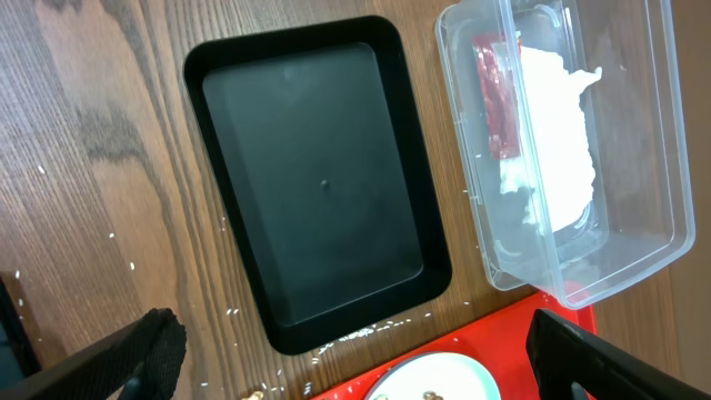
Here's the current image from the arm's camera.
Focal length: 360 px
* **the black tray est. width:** 195mm
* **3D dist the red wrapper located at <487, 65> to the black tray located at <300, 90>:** 203mm
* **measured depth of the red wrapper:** 386mm
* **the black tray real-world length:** 285mm
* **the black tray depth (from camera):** 341mm
